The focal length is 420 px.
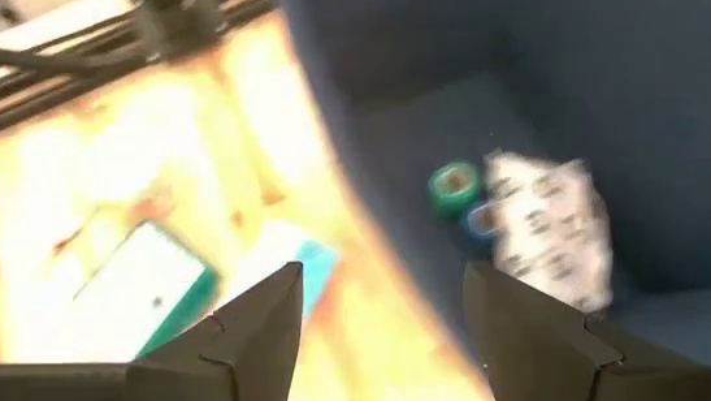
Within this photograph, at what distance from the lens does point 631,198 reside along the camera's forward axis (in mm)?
417

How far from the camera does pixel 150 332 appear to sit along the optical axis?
43.7 cm

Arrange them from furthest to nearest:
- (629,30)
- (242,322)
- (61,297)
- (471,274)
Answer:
1. (61,297)
2. (629,30)
3. (471,274)
4. (242,322)

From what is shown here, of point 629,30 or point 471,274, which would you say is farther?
point 629,30

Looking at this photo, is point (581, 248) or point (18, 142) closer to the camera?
point (581, 248)

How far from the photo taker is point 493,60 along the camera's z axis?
54.5 cm

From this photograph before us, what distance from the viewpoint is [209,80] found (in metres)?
0.60

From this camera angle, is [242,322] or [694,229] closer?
[242,322]

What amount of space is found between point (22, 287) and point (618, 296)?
0.70m

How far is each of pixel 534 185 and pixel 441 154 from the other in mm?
129

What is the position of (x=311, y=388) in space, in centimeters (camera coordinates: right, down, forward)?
(-4.8, 20.3, 45.3)

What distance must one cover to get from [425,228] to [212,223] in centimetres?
26.3

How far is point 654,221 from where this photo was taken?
401mm

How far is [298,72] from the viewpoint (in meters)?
0.28

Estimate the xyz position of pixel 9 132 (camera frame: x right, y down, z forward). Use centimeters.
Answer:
(-50.4, -10.0, 59.8)

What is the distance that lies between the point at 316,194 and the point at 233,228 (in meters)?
0.11

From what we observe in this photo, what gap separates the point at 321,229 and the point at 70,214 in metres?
0.34

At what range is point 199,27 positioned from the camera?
599 mm

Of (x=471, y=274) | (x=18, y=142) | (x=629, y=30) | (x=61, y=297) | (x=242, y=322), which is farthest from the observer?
(x=18, y=142)

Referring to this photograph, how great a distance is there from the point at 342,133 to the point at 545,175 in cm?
25.3

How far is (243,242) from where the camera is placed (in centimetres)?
51.6

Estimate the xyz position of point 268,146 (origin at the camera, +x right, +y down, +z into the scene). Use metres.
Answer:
(-0.116, -0.071, 0.559)

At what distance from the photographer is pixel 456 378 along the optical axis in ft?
1.47
